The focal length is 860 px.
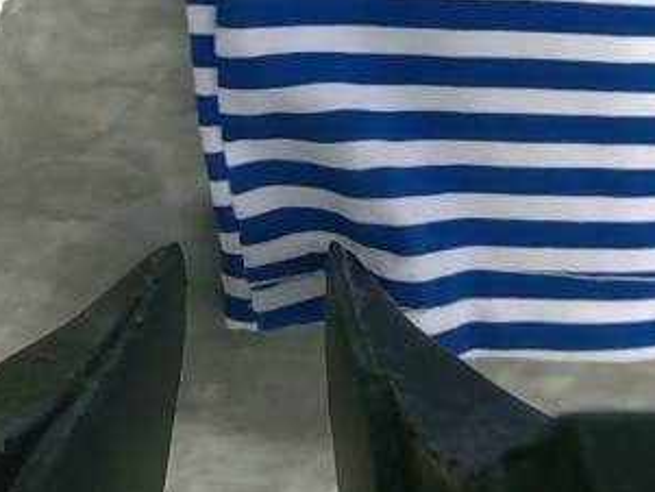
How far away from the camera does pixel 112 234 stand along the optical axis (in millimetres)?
150

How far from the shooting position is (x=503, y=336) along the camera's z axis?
16.8cm

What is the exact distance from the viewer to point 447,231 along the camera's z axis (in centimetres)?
15.7

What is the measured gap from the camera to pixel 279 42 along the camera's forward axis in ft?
0.451

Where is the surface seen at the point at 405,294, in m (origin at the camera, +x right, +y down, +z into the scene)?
(0.014, 0.009, 0.162)

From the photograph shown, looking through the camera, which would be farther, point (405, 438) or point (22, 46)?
point (22, 46)

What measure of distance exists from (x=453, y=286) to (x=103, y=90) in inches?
2.88

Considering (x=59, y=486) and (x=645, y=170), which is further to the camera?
(x=645, y=170)

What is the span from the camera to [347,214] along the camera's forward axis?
15.3 centimetres

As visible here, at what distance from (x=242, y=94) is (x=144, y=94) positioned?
0.016m

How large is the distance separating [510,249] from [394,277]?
0.022 meters

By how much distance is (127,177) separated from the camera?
0.478ft

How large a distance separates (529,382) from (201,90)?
8.8cm

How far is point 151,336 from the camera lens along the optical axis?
11.9 cm

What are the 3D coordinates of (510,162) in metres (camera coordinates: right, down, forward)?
(0.032, -0.015, 0.152)

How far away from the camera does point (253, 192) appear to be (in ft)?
0.487

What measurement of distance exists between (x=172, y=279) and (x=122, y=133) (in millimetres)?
26

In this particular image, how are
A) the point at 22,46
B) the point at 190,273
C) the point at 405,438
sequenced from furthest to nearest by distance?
the point at 190,273, the point at 22,46, the point at 405,438

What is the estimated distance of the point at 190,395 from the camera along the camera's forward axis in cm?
16.7

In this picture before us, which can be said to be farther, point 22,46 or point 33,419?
point 22,46

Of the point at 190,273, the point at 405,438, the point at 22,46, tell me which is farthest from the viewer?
the point at 190,273

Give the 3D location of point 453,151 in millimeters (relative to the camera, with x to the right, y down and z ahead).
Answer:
(22, -17, 150)

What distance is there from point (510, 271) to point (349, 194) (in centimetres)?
3.5
